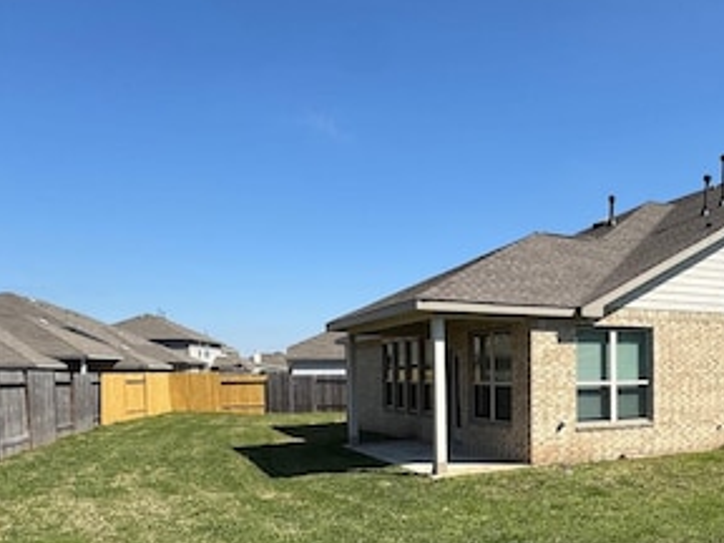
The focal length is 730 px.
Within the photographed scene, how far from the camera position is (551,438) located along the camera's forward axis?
1168 cm

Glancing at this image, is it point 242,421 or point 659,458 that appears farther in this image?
point 242,421

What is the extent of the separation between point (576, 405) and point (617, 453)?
1.15 meters

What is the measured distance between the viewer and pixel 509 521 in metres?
7.84

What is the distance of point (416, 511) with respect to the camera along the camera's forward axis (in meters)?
8.68

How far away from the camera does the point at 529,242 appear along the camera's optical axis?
48.0ft

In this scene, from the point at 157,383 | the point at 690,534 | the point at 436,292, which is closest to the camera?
the point at 690,534

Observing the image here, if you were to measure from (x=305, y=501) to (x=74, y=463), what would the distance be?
7.43m

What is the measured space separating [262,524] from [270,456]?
22.8ft

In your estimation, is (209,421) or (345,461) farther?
(209,421)

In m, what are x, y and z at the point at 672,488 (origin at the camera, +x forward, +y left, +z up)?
(9.24, -4.27, -2.98)

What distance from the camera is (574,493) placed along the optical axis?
364 inches

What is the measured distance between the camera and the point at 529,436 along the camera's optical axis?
38.3 feet

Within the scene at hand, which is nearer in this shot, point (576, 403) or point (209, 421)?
point (576, 403)

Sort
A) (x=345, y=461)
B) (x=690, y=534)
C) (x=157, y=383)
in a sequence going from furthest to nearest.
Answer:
(x=157, y=383)
(x=345, y=461)
(x=690, y=534)

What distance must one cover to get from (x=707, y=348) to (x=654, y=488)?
14.9 ft

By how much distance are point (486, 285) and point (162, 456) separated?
8.27 metres

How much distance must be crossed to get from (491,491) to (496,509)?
115 cm

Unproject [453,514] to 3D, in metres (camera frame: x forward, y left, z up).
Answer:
(8.41, -1.08, -2.89)

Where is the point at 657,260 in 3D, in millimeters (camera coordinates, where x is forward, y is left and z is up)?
(12686, -5333, 240)

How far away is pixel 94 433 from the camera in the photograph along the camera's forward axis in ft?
77.5

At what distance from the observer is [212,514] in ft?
30.9

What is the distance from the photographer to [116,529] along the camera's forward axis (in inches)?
350
